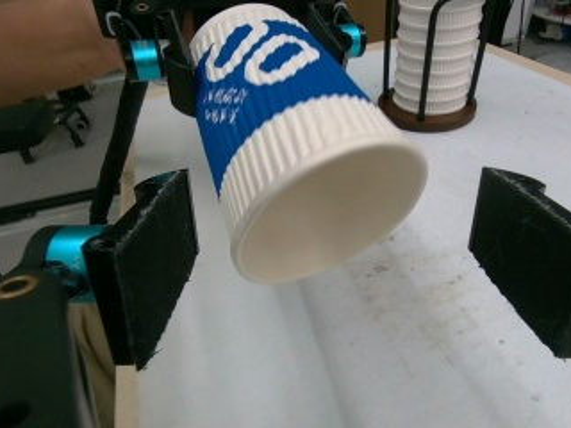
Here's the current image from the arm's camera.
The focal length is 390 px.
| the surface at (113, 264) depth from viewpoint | 7.0 cm |
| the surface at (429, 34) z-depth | 33.9 cm |
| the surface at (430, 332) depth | 22.0 cm |
